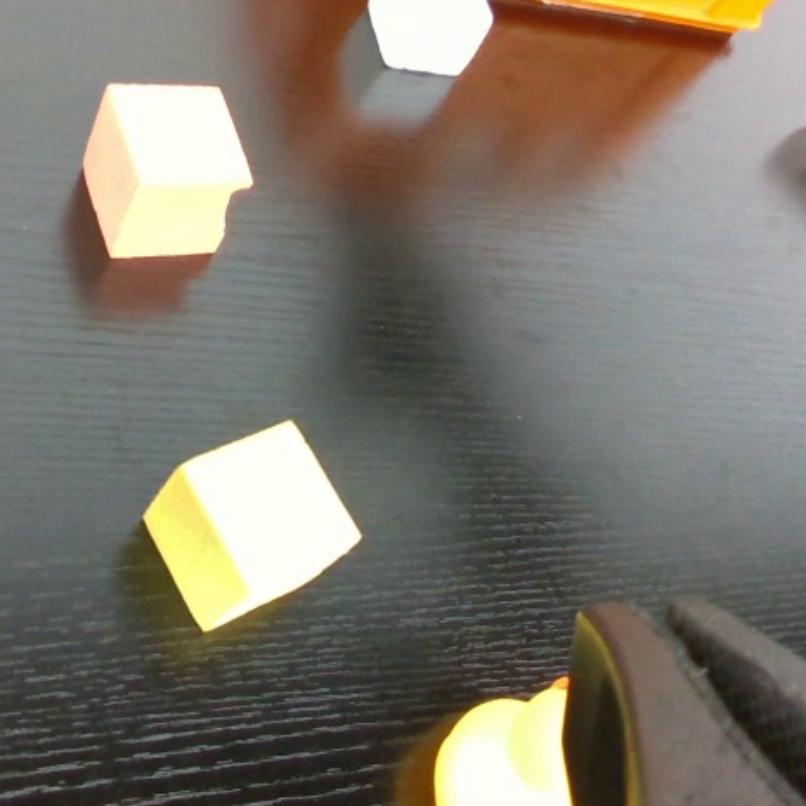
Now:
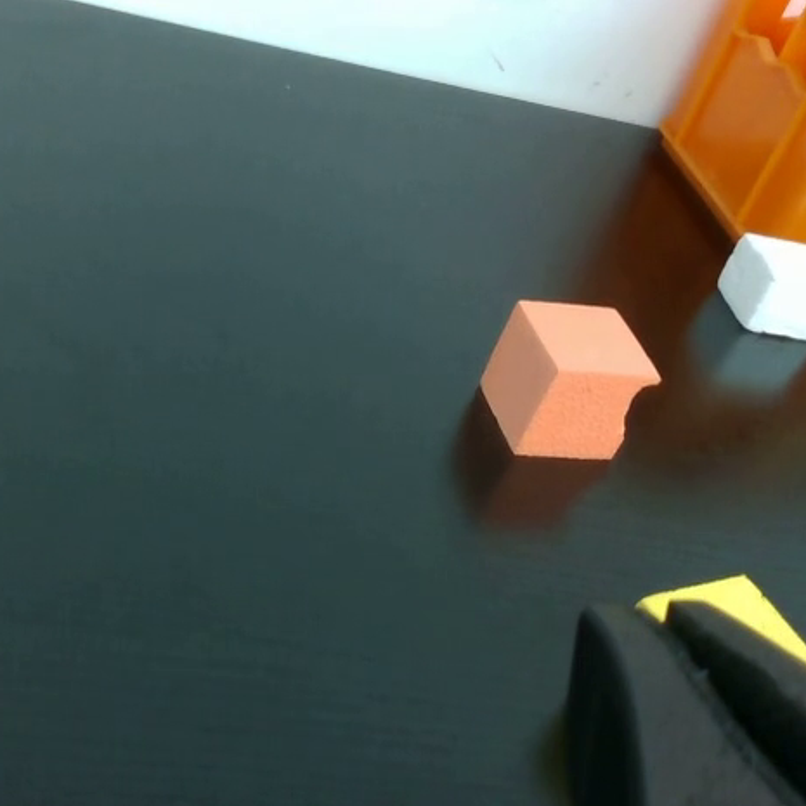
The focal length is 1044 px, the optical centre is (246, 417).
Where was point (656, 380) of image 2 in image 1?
[247, 184]
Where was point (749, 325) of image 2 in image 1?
[389, 63]
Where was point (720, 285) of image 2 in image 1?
[369, 7]
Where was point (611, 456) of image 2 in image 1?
[214, 250]
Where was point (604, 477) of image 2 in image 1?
[204, 276]
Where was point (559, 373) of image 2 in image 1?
[140, 185]
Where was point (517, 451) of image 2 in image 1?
[113, 254]
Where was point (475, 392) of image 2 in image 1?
[76, 179]
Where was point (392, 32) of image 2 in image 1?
out of view
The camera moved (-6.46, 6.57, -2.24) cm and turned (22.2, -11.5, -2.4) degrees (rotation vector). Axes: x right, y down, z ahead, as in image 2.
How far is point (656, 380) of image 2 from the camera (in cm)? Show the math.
In image 1: (247, 184)
Lens distortion: small
With the camera's turn undone = (247, 184) rotated by (-22.2, 11.5, 2.4) degrees = (462, 599)
Shift in y = 599 - 380 = 219 px
Pixels from centre = 599 - 417 = 182 px
Depth = (focal length * move down - pixels from centre * move ahead) / shift = (1044 * 6.57 - 182 * (-2.24)) / 219 = (6859.08 - (-407.68)) / 219 = 7266.76 / 219 = 33.2 cm
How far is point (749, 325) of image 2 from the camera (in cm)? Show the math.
In image 1: (389, 63)
Lens distortion: small
With the camera's turn undone = (389, 63) rotated by (-22.2, 11.5, 2.4) degrees = (607, 485)
Shift in y = 485 - 325 = 160 px
Pixels from centre = 485 - 417 = 68 px
Depth = (focal length * move down - pixels from centre * move ahead) / shift = (1044 * 6.57 - 68 * (-2.24)) / 160 = (6859.08 - (-152.32)) / 160 = 7011.4 / 160 = 43.8 cm
